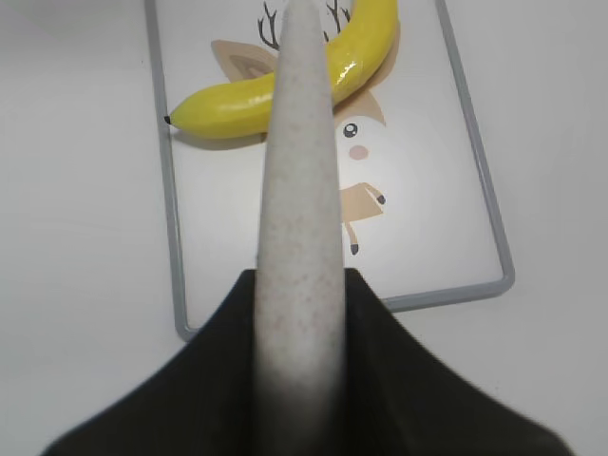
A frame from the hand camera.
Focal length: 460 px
Q1. From this vantage point, how far off is the surface at (562, 379) in cm?
A1. 29.1 centimeters

Q2. From this vantage point, how far off is the surface at (280, 416) in cm?
A2. 8.3 centimeters

Q3. From this vantage point, how far off is the surface at (51, 244) in cm?
A3. 31.0 centimeters

